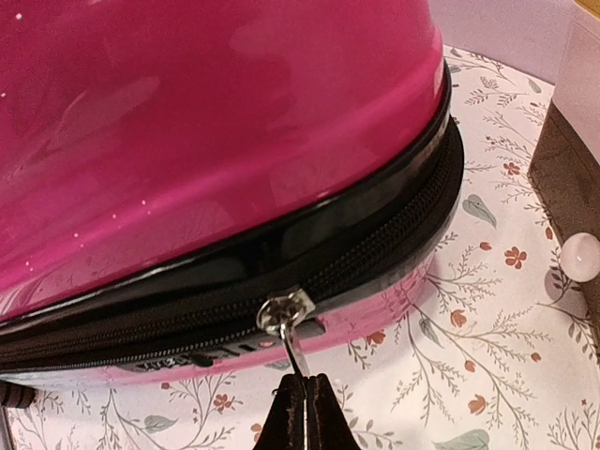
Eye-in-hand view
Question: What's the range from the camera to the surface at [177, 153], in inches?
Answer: 2.4 inches

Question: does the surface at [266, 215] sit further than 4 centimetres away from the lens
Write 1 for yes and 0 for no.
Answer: 1

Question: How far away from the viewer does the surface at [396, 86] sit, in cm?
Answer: 6.3 centimetres

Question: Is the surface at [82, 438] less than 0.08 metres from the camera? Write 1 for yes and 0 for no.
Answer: 0

